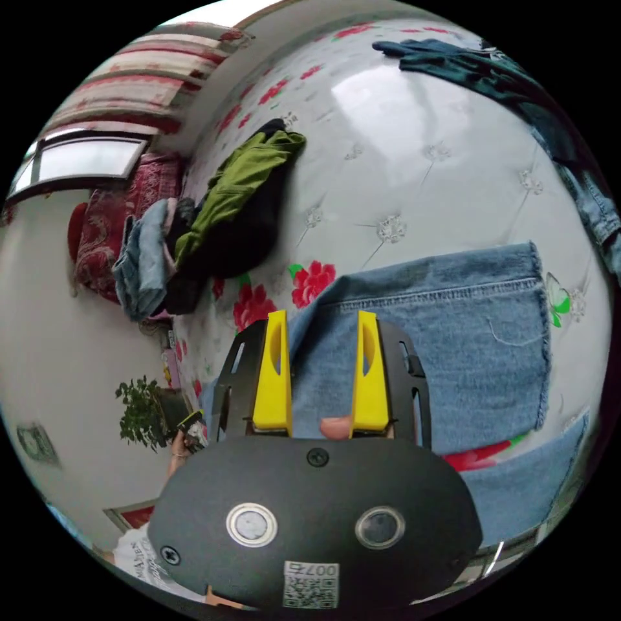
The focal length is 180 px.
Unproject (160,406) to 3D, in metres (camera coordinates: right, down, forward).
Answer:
(-0.997, 0.584, 0.853)

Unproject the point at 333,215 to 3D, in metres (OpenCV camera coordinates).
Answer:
(0.035, -0.169, 0.276)

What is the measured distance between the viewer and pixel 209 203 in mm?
252

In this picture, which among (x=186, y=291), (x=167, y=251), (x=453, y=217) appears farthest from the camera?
(x=186, y=291)

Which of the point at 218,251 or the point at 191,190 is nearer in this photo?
the point at 218,251

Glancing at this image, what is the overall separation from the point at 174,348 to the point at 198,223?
118.1cm

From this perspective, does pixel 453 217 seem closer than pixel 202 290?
Yes

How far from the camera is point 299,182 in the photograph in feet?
1.042

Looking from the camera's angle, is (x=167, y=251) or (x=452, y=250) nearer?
(x=452, y=250)

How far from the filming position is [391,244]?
0.223 m

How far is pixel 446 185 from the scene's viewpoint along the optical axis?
0.164 meters

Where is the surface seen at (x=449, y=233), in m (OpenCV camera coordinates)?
(0.170, -0.104, 0.173)

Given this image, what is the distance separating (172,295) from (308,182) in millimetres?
622

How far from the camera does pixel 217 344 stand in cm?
57.4

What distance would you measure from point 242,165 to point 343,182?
0.192 meters

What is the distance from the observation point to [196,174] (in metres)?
0.862

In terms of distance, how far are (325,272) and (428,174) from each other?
222mm

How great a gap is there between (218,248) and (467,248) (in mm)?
407

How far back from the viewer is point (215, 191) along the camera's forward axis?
251mm

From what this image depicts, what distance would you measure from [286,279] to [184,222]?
47.5 centimetres

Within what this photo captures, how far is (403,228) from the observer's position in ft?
0.686

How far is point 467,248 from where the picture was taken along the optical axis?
0.529 feet

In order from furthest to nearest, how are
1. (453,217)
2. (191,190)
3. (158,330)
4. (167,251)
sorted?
(158,330) → (191,190) → (167,251) → (453,217)
